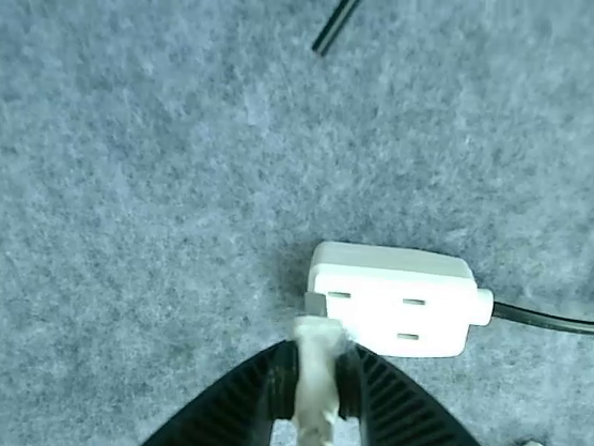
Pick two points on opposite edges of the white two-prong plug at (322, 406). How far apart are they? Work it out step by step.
True size ≈ 1.1 cm
Edge pixels: (295, 406), (339, 407)
Size in the image = √((339 - 295)² + (407 - 406)²) = 44 px
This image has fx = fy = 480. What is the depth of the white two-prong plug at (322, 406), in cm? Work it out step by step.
Depth = focal length × true size / size in the image = 480 × 1.1 / 44 = 12.0 cm
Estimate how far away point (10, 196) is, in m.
0.148
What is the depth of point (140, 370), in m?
0.171
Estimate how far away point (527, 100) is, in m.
0.138
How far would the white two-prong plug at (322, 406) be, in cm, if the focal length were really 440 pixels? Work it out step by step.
Depth = focal length × true size / size in the image = 440 × 1.1 / 44 = 11.0 cm
